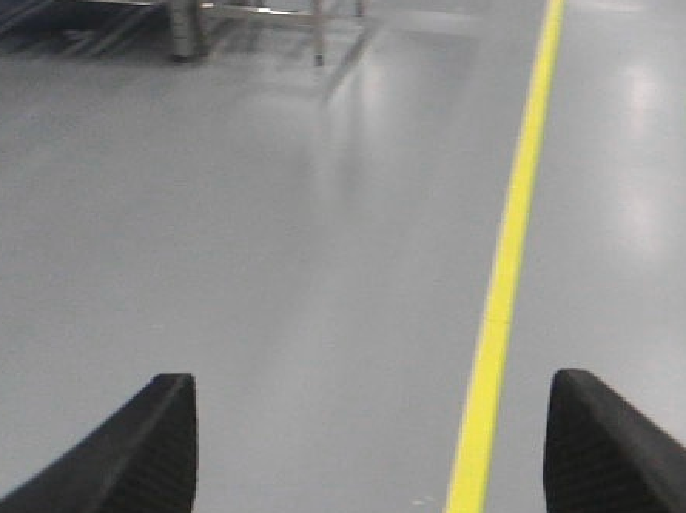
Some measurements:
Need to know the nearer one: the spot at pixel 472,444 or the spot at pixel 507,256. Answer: The spot at pixel 472,444, it seems.
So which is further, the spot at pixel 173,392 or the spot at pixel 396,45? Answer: Looks like the spot at pixel 396,45.
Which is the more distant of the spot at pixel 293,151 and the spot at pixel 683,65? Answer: Looks like the spot at pixel 683,65.
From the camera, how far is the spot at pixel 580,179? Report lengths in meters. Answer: I'd say 2.16 metres.
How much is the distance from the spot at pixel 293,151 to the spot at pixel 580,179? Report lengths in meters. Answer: approx 0.87 metres
